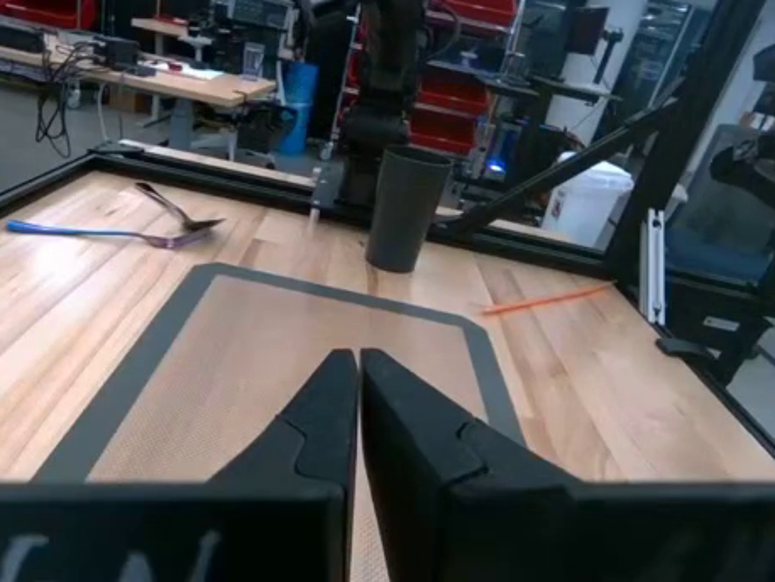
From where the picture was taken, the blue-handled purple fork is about 0.58 m away.
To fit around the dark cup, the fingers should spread 0.07 m.
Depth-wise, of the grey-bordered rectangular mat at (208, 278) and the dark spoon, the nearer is the grey-bordered rectangular mat.
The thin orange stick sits 0.65 m from the camera.
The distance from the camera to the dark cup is 0.60 m.
